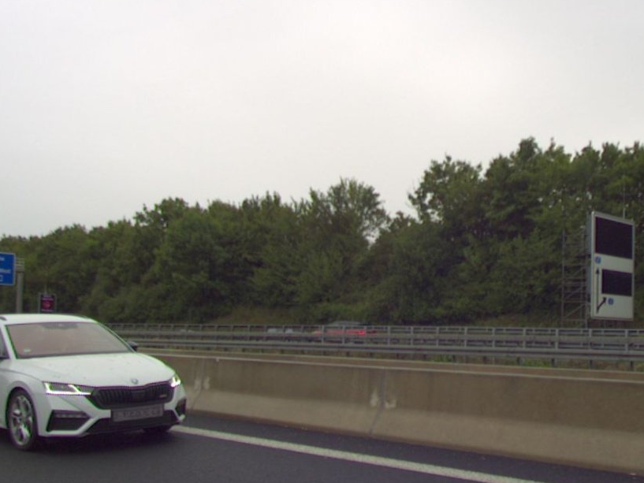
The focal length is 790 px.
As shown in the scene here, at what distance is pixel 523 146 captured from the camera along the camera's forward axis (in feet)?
180

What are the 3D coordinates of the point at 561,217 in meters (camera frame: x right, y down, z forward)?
(15.10, -1.52, 48.41)

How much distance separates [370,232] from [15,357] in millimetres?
59146

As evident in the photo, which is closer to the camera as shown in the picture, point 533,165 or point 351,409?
point 351,409

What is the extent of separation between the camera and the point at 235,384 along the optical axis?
10951 mm

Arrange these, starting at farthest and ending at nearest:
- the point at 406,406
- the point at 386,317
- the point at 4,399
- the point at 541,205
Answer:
1. the point at 386,317
2. the point at 541,205
3. the point at 4,399
4. the point at 406,406

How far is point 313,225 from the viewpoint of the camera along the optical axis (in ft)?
223

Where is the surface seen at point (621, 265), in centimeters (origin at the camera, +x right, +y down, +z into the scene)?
(1709, 131, 4352)

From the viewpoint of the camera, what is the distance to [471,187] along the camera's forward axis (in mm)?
58190

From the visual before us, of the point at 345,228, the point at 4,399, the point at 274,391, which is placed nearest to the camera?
the point at 4,399

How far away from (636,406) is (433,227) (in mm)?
53086

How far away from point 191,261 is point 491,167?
103 feet

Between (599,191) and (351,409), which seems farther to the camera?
(599,191)

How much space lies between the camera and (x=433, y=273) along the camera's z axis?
5533cm

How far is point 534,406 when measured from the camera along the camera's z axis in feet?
24.9

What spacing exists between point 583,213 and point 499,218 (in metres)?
5.59

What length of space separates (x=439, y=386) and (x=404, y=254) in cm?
4709

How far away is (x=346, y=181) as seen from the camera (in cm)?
6990

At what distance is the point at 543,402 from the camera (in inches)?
297

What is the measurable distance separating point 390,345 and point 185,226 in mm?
42842

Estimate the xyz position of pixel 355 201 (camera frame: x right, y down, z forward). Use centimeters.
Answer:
(312, -346, 7006)

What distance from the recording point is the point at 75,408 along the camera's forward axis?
957cm

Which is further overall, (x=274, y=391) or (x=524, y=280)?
(x=524, y=280)
